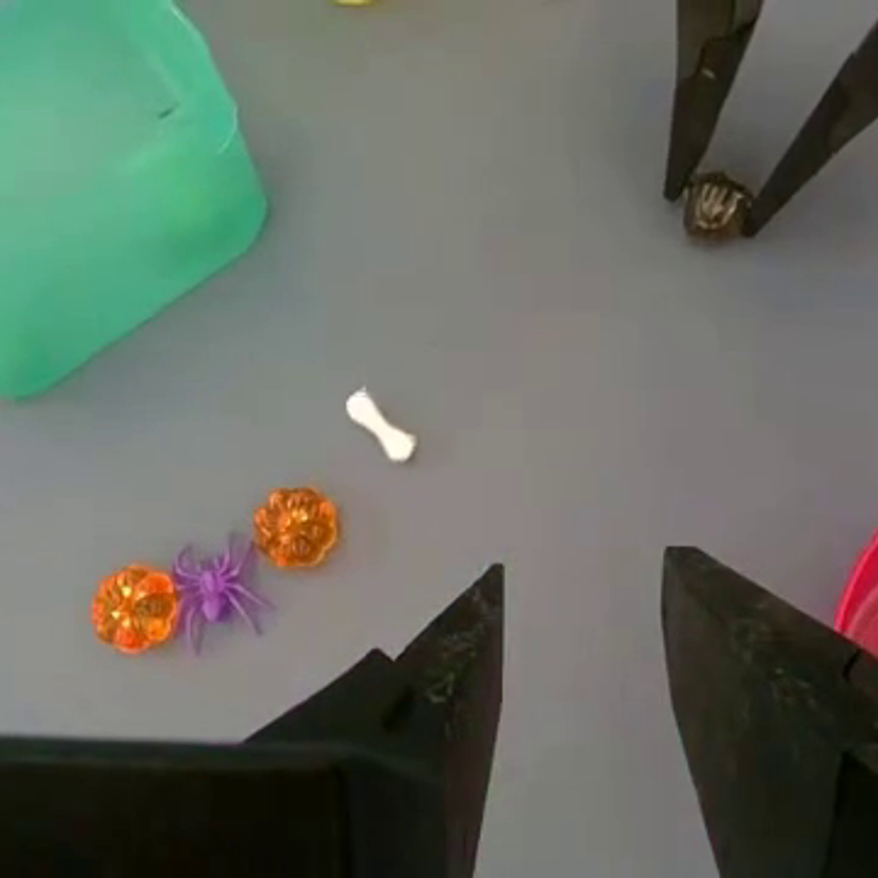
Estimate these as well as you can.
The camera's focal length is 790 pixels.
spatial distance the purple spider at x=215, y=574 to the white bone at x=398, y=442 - 0.064 m
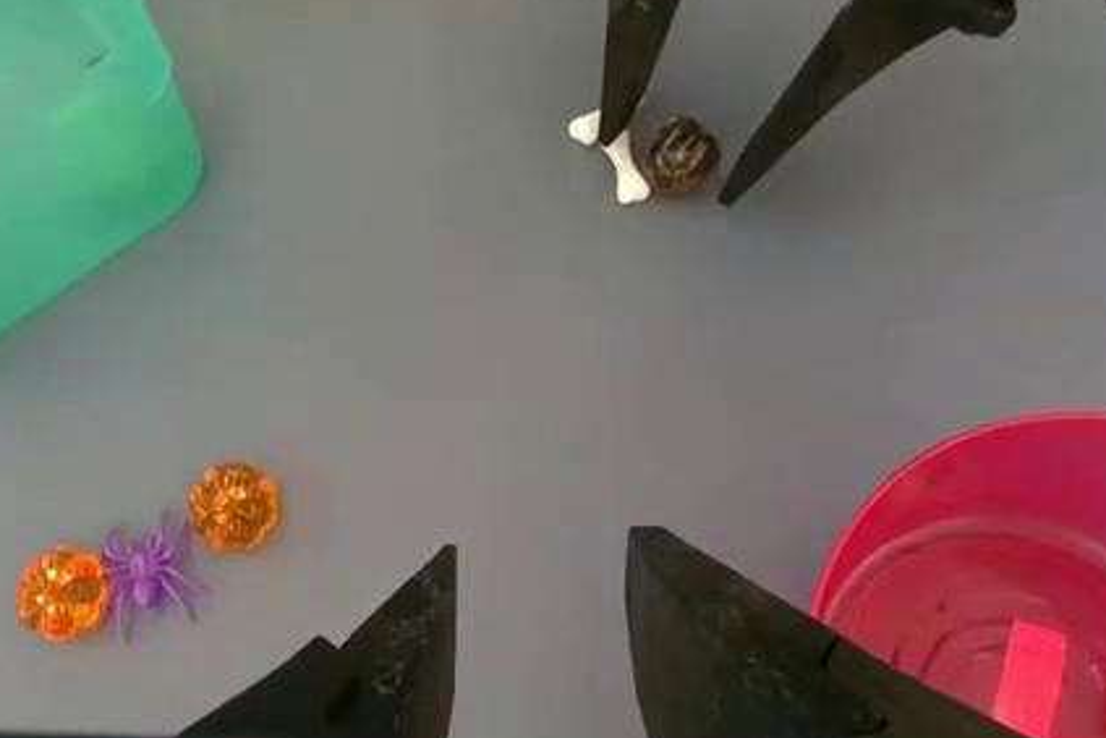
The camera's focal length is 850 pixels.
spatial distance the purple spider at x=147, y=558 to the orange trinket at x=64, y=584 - 0.022 m
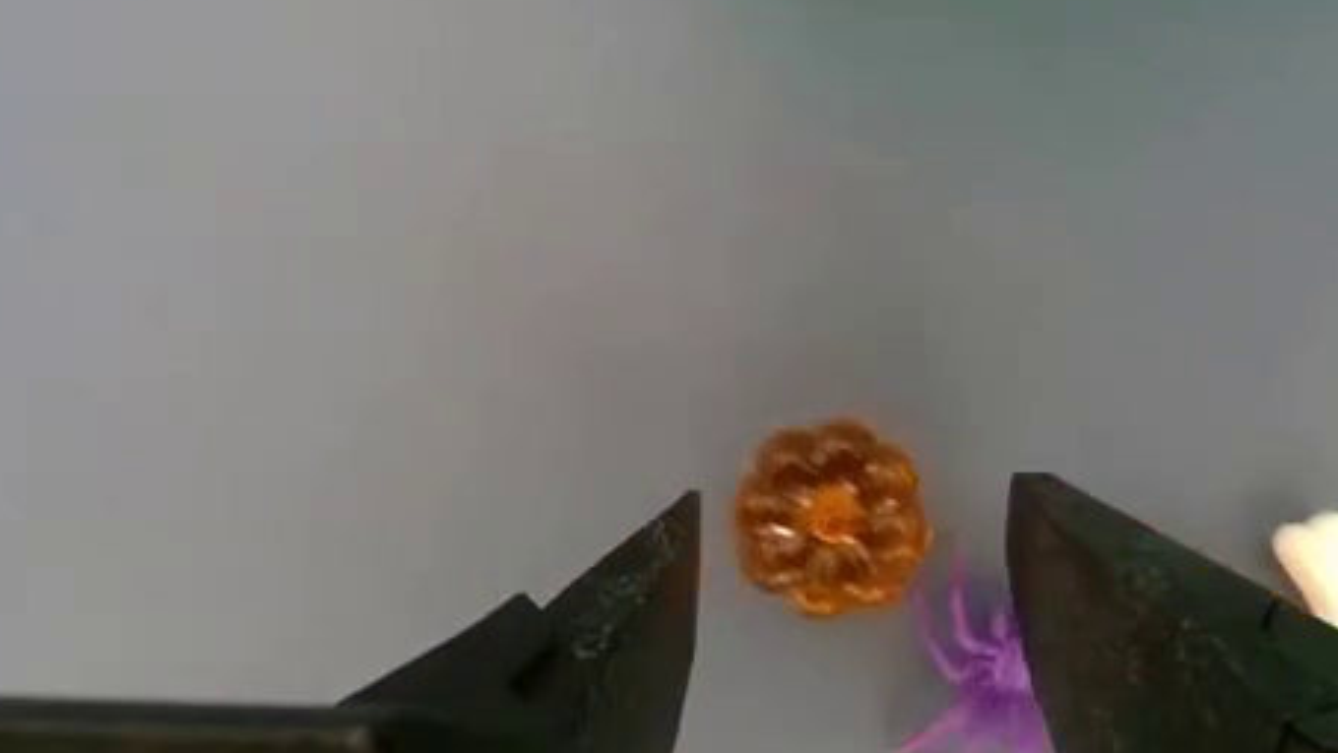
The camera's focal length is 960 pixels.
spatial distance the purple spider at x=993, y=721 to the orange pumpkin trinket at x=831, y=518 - 0.035 m
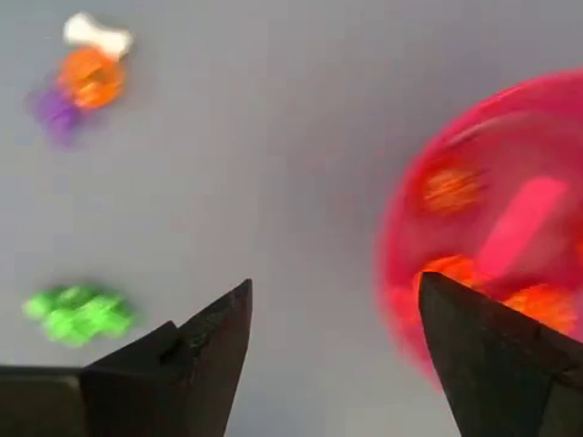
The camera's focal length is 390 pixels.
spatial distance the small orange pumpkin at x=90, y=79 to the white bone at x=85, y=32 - 0.020 m
